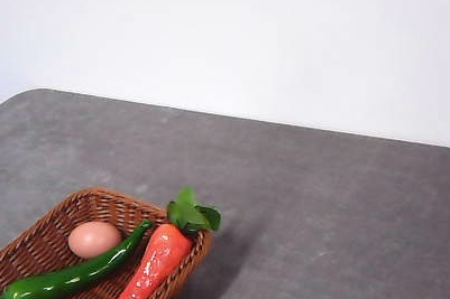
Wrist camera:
Q: On a centred gripper, which side is a bumper pad against the pinkish-tan egg at column 91, row 240 least needed, left or right?
A: right
Q: To slide the green pepper at column 31, row 291 toward the centre of the photo, which side of it should I push, right or left?
A: left
